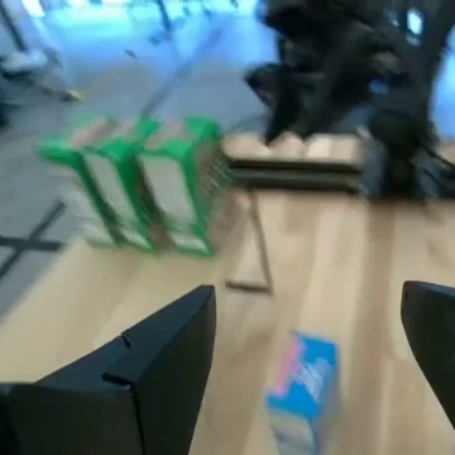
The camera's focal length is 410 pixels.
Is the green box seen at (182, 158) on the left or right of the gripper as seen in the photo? Left
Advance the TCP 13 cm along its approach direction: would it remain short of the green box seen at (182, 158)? Yes
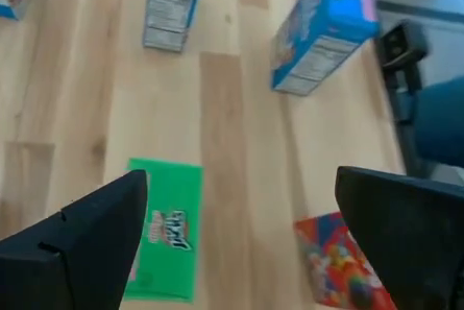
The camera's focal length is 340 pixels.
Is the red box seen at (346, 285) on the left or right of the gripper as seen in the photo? Right
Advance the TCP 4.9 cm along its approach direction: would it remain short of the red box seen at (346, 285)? Yes
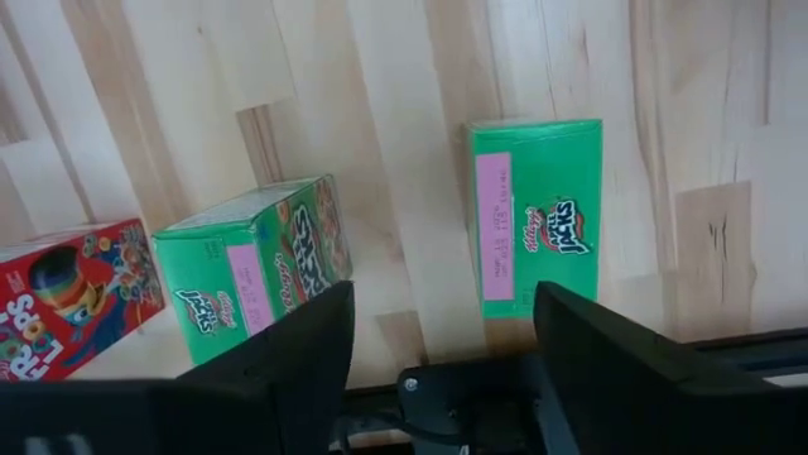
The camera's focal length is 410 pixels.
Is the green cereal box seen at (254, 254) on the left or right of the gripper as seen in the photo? Left
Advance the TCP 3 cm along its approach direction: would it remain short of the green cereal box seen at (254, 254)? Yes
